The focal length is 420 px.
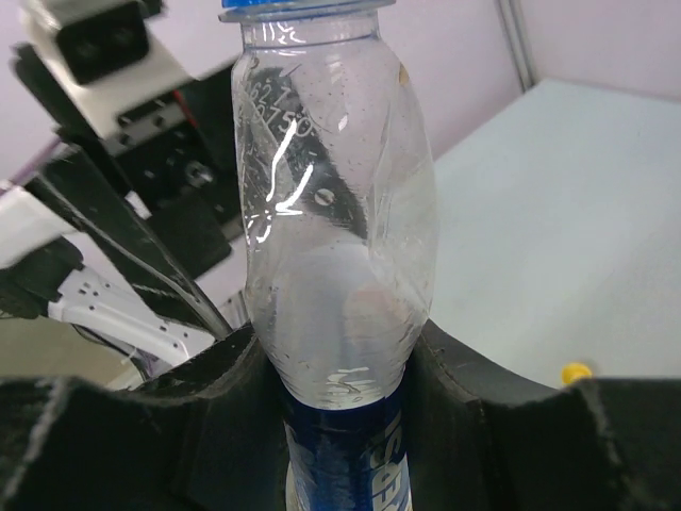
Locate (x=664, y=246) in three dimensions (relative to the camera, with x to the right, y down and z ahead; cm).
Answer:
(38.1, -1.4, 49.1)

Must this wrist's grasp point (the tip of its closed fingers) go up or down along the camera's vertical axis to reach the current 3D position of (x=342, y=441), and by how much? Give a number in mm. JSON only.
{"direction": "down", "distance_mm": 28}

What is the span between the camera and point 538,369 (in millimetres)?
473

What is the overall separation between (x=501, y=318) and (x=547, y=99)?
0.505m

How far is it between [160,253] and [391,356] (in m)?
0.147

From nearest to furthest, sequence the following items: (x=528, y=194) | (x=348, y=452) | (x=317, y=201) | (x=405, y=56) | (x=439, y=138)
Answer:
(x=317, y=201) < (x=348, y=452) < (x=528, y=194) < (x=405, y=56) < (x=439, y=138)

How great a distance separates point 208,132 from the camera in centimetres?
22.6

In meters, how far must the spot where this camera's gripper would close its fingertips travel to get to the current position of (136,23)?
0.158

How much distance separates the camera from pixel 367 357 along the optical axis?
90 millimetres

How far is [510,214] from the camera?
0.655 metres

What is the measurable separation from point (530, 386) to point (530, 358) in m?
0.467

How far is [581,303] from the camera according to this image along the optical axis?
497 millimetres

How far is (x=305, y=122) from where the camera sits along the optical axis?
77 millimetres

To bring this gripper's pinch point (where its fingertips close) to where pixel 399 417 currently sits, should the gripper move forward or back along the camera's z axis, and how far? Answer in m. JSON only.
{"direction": "back", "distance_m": 0.042}

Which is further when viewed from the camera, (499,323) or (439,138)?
(439,138)

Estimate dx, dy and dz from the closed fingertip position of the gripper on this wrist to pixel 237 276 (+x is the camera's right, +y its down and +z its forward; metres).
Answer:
(-0.232, 0.023, 0.756)

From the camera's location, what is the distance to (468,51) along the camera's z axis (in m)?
0.827

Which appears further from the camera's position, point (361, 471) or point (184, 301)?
point (184, 301)

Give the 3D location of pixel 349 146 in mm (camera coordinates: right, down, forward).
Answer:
(1, -21, 78)

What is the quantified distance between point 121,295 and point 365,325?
515 millimetres

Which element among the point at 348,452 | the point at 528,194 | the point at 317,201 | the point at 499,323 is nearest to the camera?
the point at 317,201

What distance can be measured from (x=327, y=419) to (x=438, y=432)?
0.112ft

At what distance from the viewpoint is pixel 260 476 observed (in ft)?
0.289

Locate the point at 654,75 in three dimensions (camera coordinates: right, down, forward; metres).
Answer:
(0.480, -0.283, 0.638)

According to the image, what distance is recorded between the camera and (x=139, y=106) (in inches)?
8.31

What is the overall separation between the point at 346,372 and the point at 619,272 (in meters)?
0.526

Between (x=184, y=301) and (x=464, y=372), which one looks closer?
(x=464, y=372)
